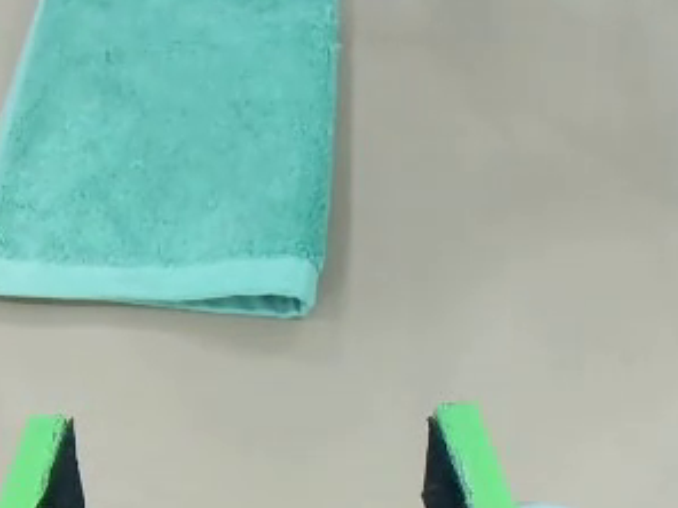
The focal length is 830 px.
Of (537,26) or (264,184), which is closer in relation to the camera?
(264,184)

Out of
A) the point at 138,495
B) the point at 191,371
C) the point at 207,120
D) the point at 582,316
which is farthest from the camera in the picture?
the point at 207,120

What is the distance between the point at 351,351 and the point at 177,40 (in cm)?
20.0

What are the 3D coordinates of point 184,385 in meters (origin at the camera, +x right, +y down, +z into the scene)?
(-0.065, 0.057, 0.348)

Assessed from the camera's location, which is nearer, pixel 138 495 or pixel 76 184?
pixel 138 495

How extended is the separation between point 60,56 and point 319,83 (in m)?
0.143

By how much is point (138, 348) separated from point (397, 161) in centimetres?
15.6

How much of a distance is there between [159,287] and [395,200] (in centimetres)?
12.0

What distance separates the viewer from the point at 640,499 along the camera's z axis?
339mm

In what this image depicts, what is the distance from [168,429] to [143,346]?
0.129ft

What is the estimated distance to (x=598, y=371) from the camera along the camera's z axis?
1.200ft

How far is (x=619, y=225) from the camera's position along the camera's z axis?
403 millimetres

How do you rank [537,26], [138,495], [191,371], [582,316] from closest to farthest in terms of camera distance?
[138,495] < [191,371] < [582,316] < [537,26]

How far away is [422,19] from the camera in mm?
458

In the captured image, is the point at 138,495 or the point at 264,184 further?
the point at 264,184

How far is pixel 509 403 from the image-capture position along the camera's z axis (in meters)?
0.356

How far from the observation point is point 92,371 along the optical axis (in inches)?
13.69

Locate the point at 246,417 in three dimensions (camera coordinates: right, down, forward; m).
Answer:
(-0.038, 0.069, 0.344)

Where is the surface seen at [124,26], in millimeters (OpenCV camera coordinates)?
(-118, -127, 441)

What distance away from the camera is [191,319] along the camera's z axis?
363 millimetres

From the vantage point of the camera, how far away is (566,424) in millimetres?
353

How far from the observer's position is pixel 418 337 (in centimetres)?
36.7

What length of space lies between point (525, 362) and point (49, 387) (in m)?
0.210
